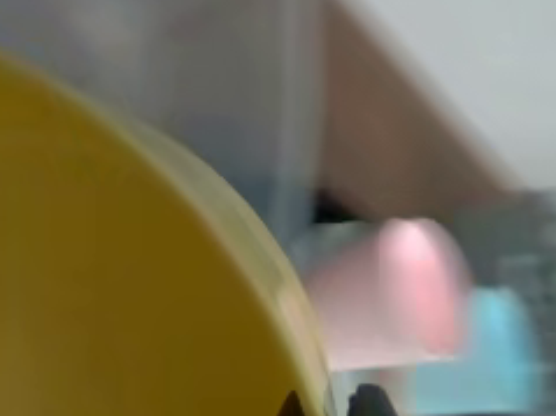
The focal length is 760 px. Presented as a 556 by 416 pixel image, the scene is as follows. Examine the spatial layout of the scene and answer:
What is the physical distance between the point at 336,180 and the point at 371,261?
0.168m

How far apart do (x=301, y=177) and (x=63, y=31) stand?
19.2cm

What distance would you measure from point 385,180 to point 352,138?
4.9 cm

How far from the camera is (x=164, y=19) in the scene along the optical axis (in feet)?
1.416

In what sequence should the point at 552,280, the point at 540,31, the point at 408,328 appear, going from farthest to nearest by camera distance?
the point at 540,31 > the point at 552,280 > the point at 408,328

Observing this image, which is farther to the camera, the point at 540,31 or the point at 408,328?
the point at 540,31

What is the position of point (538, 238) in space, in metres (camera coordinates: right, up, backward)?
(0.219, -0.025, -0.620)

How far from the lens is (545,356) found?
0.581 meters

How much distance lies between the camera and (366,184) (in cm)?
57.5

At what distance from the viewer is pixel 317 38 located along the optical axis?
0.583m

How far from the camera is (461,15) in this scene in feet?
2.230

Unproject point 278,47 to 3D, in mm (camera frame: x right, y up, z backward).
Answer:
(1, 114, -531)

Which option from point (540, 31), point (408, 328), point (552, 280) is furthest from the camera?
point (540, 31)

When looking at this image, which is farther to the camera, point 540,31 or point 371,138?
point 540,31

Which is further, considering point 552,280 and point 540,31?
point 540,31

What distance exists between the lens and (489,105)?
78.9 cm

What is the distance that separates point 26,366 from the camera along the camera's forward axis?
13.2 centimetres

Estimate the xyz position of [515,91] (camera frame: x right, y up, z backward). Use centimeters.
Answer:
(24.9, 12.2, -76.9)

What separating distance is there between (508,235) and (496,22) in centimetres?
20.4

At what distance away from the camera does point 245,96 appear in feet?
1.574

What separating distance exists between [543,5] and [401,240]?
38.1 cm

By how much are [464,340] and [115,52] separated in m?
0.241

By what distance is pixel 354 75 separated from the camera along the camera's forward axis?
0.619m
